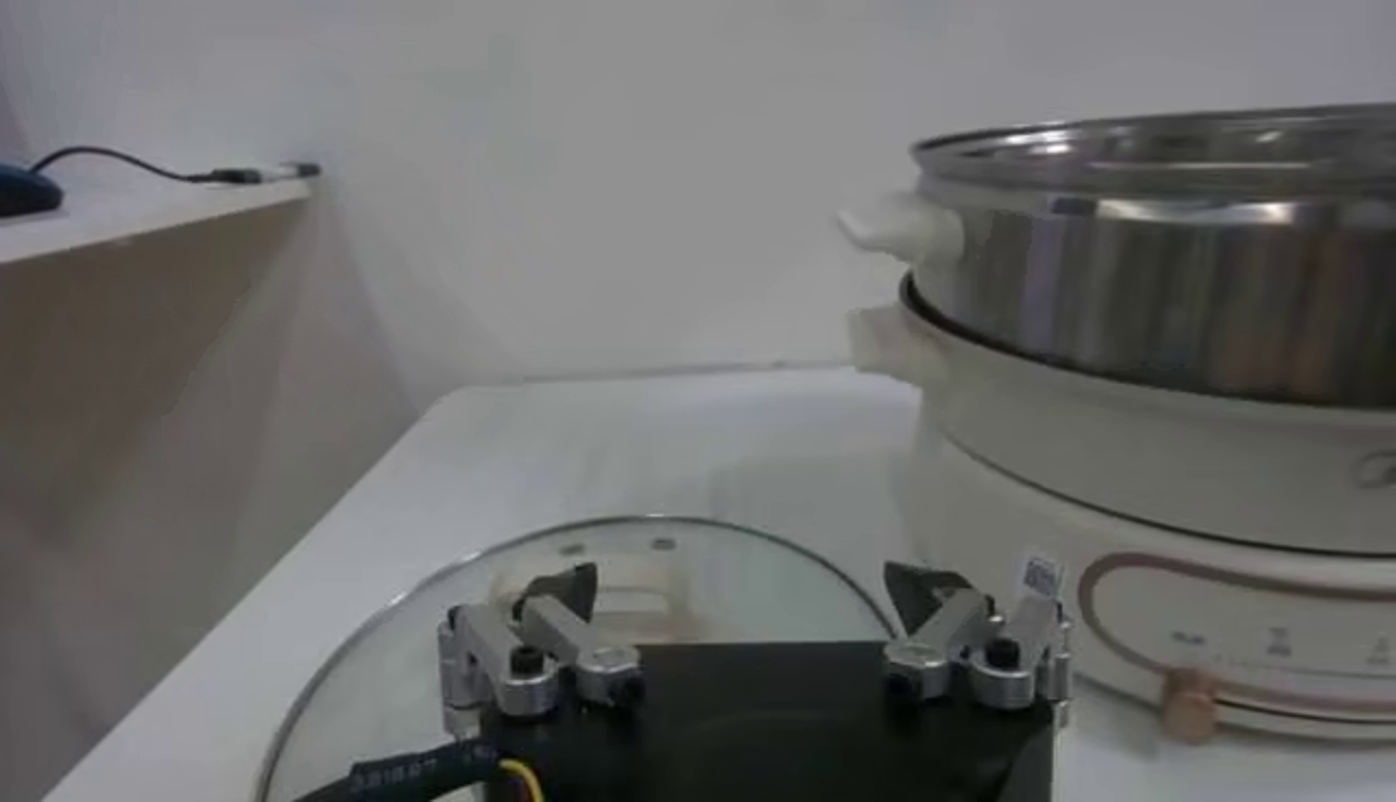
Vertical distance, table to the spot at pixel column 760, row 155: 7.7 in
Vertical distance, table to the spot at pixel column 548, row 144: 8.6 in
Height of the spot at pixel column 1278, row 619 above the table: 2.6 in
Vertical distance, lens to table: 10.0 in
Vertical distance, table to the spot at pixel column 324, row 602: 0.0 in
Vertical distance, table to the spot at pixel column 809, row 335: 1.1 in
